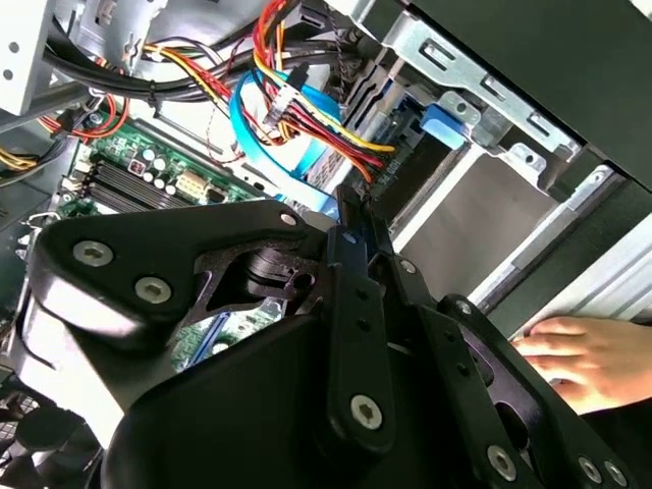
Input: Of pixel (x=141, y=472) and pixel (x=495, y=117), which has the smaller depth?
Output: pixel (x=141, y=472)
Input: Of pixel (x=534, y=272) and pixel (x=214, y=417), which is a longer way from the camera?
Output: pixel (x=534, y=272)
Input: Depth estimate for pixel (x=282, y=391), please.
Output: approximately 7.0 cm
